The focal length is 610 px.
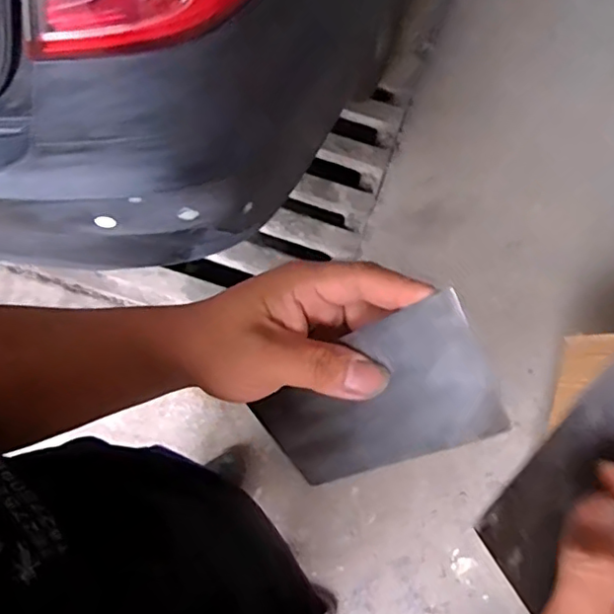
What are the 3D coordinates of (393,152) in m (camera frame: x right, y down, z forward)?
(0.248, -0.443, 1.746)

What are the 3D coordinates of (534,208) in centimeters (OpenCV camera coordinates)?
(60.8, -26.2, 162.7)

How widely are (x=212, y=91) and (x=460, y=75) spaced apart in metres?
1.329

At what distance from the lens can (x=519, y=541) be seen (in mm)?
312

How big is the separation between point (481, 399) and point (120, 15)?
0.597 m

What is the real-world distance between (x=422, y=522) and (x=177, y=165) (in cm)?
91.8

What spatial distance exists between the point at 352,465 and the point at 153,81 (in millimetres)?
579

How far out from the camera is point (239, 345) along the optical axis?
284 millimetres

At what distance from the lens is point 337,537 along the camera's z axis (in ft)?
4.462

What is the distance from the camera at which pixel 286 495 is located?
4.599 ft

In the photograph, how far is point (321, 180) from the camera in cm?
168.5

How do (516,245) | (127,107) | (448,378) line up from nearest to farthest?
1. (448,378)
2. (127,107)
3. (516,245)

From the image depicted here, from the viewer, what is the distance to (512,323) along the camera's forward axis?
4.565 feet

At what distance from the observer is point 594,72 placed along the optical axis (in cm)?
189.5

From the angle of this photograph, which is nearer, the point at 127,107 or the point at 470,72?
the point at 127,107

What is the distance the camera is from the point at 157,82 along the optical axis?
736 millimetres

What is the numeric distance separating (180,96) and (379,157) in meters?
1.059

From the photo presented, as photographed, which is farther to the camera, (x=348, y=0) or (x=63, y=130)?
(x=348, y=0)

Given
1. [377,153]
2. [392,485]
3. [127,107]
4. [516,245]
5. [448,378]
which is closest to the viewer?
[448,378]

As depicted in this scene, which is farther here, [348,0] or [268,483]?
[268,483]

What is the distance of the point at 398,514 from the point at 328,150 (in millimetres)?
981

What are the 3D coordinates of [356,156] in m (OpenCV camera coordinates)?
(0.141, -0.427, 1.726)

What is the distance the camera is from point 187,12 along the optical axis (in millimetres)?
670
